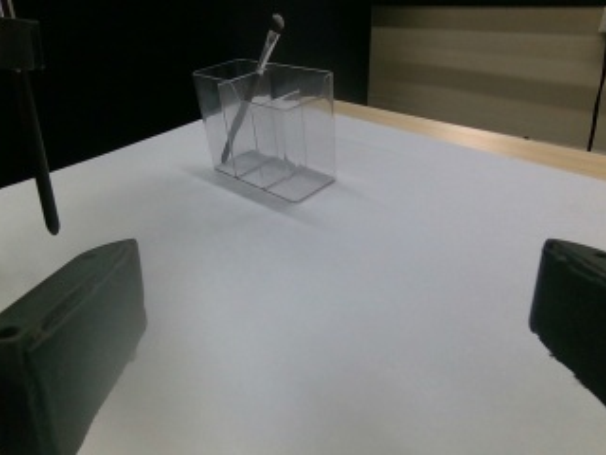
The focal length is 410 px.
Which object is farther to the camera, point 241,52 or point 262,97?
point 241,52

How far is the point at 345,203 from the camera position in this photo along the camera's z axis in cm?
35.7

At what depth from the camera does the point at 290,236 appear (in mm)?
324

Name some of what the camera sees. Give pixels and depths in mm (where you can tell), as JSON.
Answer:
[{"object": "thin handle", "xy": [36, 162]}, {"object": "organizer", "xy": [279, 122], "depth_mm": 325}]

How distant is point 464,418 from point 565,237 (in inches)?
6.75

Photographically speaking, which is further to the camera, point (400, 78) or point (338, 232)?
point (400, 78)

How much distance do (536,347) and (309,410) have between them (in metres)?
0.125

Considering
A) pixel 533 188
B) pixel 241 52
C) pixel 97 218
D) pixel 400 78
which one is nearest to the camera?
pixel 533 188

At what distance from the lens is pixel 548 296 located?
0.086 m

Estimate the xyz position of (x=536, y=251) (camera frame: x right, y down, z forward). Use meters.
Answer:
(0.161, 0.016, 0.283)

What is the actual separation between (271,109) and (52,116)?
0.547 meters

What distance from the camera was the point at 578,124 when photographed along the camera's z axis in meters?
1.287

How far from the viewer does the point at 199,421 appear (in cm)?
20.1

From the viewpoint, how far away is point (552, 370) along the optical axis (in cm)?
20.6

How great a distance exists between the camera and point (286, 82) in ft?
1.247

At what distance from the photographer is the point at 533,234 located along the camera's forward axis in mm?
299

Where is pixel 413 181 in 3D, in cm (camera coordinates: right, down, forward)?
(10.1, -4.3, 37.8)

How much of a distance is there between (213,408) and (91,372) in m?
0.152
